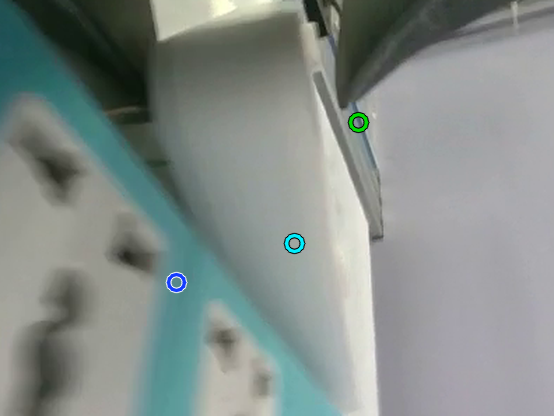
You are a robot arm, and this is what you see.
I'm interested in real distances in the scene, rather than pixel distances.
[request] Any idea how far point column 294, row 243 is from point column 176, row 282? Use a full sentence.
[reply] Point column 176, row 282 lies at a distance from point column 294, row 243 of about 45 mm.
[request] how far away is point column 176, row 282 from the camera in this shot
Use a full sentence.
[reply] In camera coordinates, point column 176, row 282 has a depth of 84 mm.
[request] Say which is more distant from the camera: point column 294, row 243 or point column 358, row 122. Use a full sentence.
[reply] Looking at point column 294, row 243 and point column 358, row 122, the one further back is point column 358, row 122.
